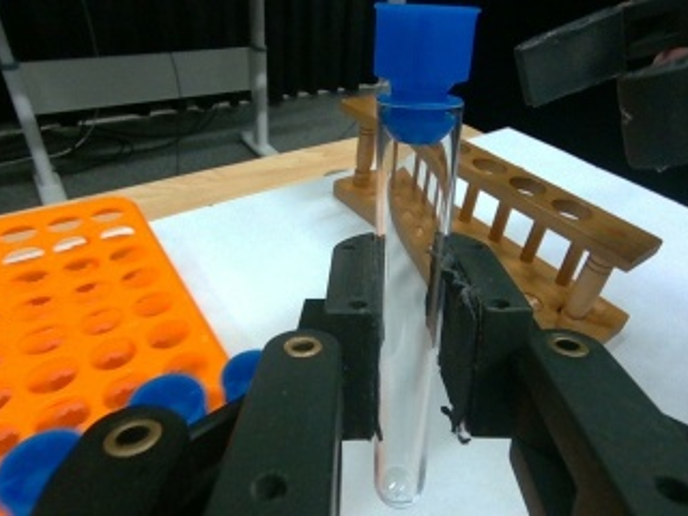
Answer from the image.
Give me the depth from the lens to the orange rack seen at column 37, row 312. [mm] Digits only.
216
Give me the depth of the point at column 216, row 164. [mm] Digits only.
1794
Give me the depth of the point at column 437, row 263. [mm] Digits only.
80
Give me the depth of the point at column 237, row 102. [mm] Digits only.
2263
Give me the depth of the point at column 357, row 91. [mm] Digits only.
2626
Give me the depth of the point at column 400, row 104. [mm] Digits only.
66
